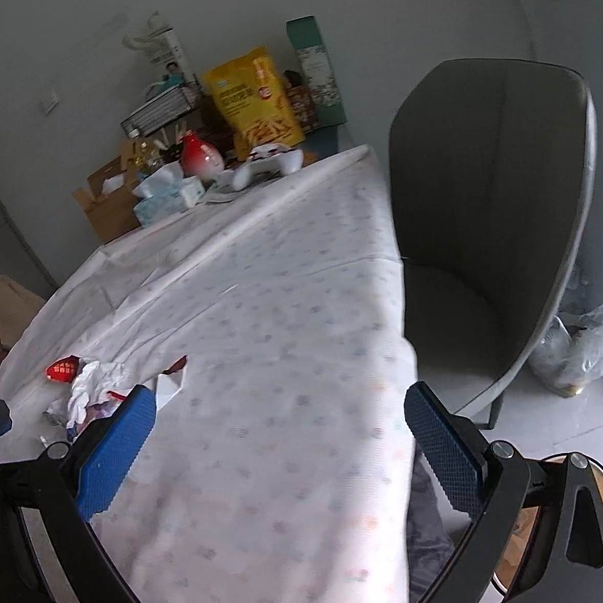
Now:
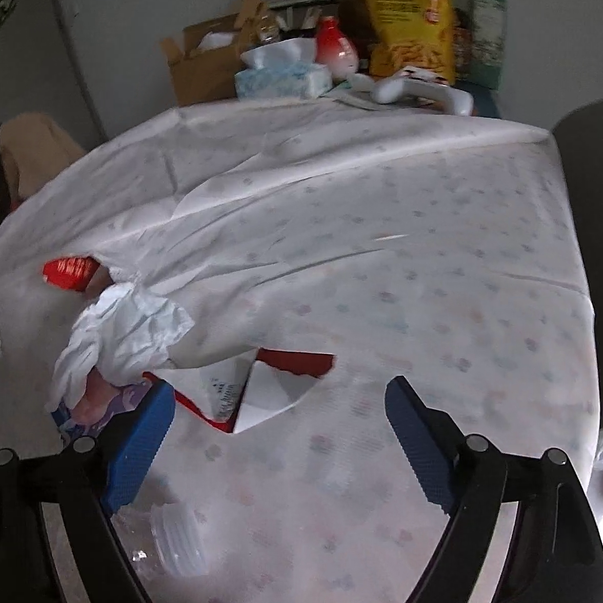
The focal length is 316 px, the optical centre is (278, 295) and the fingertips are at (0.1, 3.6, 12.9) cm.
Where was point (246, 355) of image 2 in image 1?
[157, 375]
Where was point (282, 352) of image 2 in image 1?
[172, 367]
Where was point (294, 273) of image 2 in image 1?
[178, 330]
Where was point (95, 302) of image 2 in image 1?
[80, 374]
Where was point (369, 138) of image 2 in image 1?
[220, 228]
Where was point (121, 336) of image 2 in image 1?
[96, 383]
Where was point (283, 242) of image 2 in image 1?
[172, 316]
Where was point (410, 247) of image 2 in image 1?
[240, 289]
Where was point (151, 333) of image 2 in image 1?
[110, 378]
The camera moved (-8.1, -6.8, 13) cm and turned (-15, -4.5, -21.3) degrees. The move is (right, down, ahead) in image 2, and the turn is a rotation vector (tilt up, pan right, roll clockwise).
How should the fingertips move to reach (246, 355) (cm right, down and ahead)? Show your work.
Same point in image 1: (157, 375)
Lens distortion: small
Corrected for the turn = (157, 375) rotated by (15, 4.5, 21.3) degrees = (181, 249)
Shift in y = 249 − 355 = -106 px
Pixels from centre = 249 − 295 = -46 px
Depth = (focal length × move down − pixels from centre × move ahead) ÷ shift = (316 × (-6.8) − (-46) × 13) ÷ (-106) = (-2148.8 − (-598)) ÷ (-106) = -1550.8 ÷ (-106) = 14.6 cm
Right of the camera = (x − centre x) × depth ÷ focal length = (246 − 278) × 14.6 ÷ 316 = -1.5 cm
Down from the camera = (y − centre y) × depth ÷ focal length = (355 − 295) × 14.6 ÷ 316 = 2.8 cm
From the fingertips = (right, down, depth) − fingertips = (-1.5, 2.8, 14.6) − (0.1, 3.6, 12.9) = (-1.6, -0.8, 1.7) cm
Between the fingers? no
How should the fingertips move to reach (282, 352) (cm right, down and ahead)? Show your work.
Same point in image 1: (172, 367)
Lens distortion: small
Corrected for the turn = (172, 367) rotated by (15, 4.5, 21.3) degrees = (196, 247)
Shift in y = 247 − 352 = -105 px
Pixels from centre = 247 − 295 = -48 px
Depth = (focal length × move down − pixels from centre × move ahead) ÷ shift = (316 × (-6.8) − (-48) × 13) ÷ (-105) = (-2148.8 − (-624)) ÷ (-105) = -1524.8 ÷ (-105) = 14.5 cm
Right of the camera = (x − centre x) × depth ÷ focal length = (282 − 278) × 14.5 ÷ 316 = 0.2 cm
Down from the camera = (y − centre y) × depth ÷ focal length = (352 − 295) × 14.5 ÷ 316 = 2.6 cm
From the fingertips = (right, down, depth) − fingertips = (0.2, 2.6, 14.5) − (0.1, 3.6, 12.9) = (0.1, -1.0, 1.6) cm
Between the fingers? no
